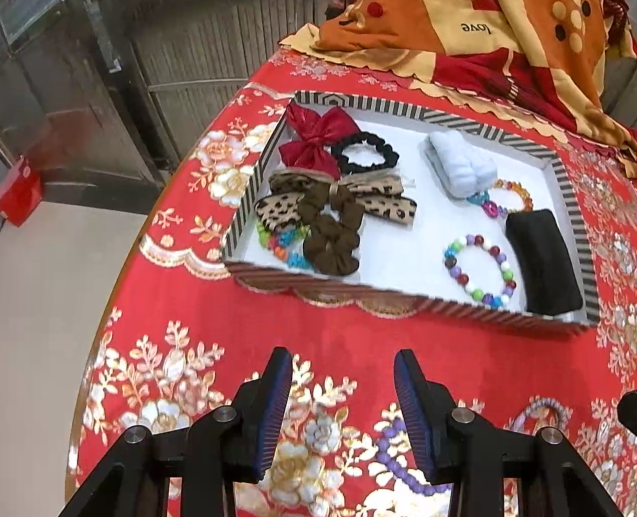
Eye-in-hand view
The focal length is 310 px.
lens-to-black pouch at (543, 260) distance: 22.2 cm
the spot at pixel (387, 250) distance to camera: 26.0 cm
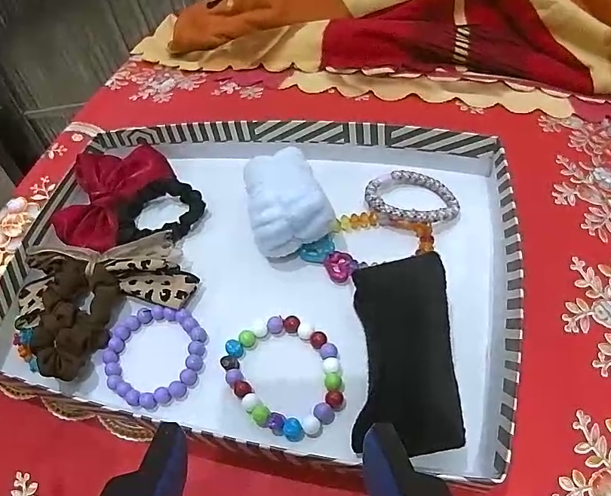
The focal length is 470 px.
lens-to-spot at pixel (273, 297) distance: 28.1 cm
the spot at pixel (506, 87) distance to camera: 40.3 cm
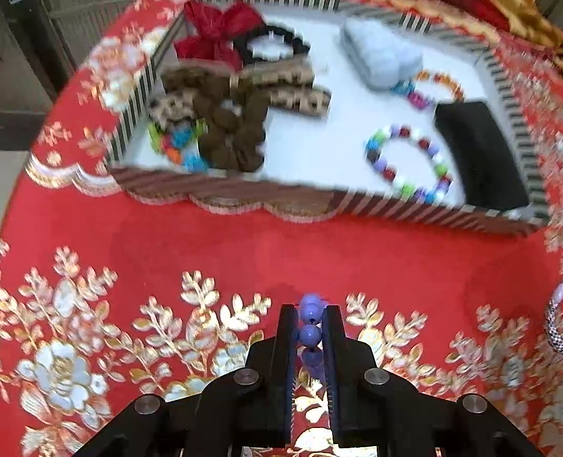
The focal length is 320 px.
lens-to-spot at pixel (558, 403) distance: 17.0 cm
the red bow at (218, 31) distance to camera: 25.2 cm
